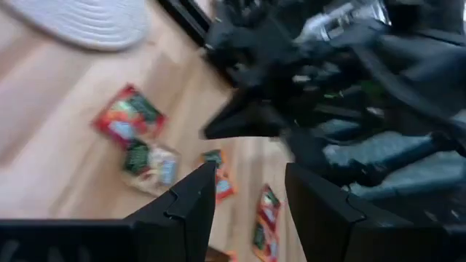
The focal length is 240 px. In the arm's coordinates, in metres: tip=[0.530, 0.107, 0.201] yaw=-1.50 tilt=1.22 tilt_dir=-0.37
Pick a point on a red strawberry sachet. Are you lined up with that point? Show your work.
Red strawberry sachet: at (129, 119)
Going straight down, the gripper lands at: (86, 241)
Error right in the image ≈ -0.006 m (as if seen from straight overhead; perspective puts the point's pixel right of the landing spot)
Error up in the image ≈ 0.132 m
Image right, in the arm's axes = (cos(yaw), sin(yaw)) = (cos(-1.50), sin(-1.50)) = (0.071, -0.997)
Image up, in the arm's axes = (-sin(yaw), cos(yaw)) = (0.997, 0.071)
Move = error right * image right + error up * image up = -0.006 * (0.071, -0.997) + 0.132 * (0.997, 0.071) = (0.131, 0.015) m
Goal = tip + move = (0.530, 0.107) + (0.131, 0.015) = (0.661, 0.122) m
Length of the move = sqrt(0.131^2 + 0.015^2) = 0.132 m
Lined up (within 0.02 m)? 0.132 >= 0.02, so no
